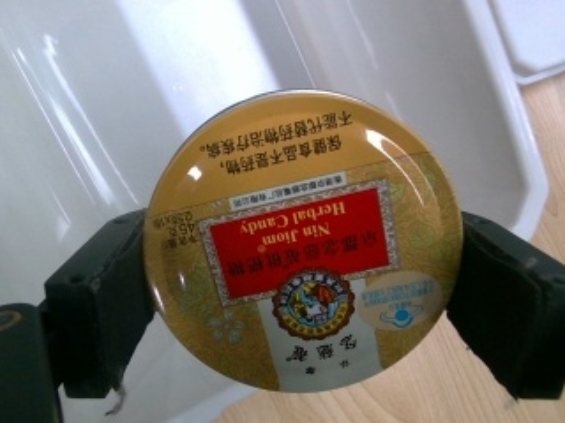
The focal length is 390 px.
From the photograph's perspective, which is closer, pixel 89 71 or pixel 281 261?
pixel 281 261

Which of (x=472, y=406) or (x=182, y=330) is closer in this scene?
(x=182, y=330)

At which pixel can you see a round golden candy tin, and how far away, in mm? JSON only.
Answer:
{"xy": [301, 240], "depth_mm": 77}

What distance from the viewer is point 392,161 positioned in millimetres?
75

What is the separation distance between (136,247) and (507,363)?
2.96 inches

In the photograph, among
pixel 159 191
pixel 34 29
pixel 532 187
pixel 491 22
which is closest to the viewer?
pixel 159 191

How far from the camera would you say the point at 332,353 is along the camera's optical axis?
8.4 centimetres

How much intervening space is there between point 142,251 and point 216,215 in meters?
0.019

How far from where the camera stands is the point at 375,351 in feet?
0.278

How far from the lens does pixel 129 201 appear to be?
8.72 inches

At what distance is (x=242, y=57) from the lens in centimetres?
22.5

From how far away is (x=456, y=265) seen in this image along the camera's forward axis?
0.082m

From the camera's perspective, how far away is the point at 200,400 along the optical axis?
0.241m

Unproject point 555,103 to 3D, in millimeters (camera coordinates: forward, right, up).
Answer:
(267, 185, 74)

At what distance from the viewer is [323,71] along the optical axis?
0.771 ft

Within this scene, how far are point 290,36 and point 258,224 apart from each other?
0.615ft

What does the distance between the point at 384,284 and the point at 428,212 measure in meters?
0.017

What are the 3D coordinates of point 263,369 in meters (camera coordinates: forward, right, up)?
(0.084, -0.004, -0.035)
